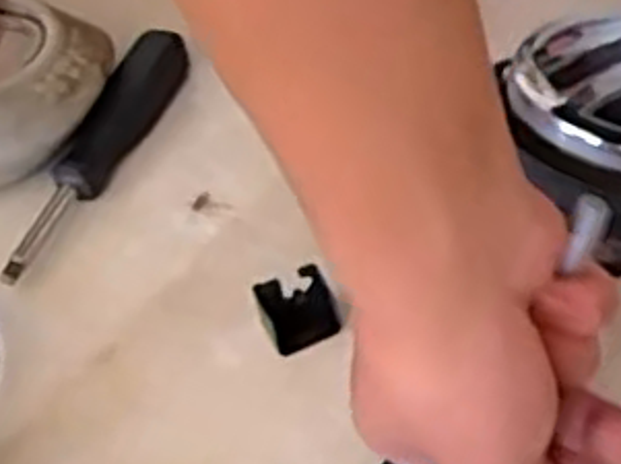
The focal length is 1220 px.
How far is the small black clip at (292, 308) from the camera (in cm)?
45.8
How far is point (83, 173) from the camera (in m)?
0.514
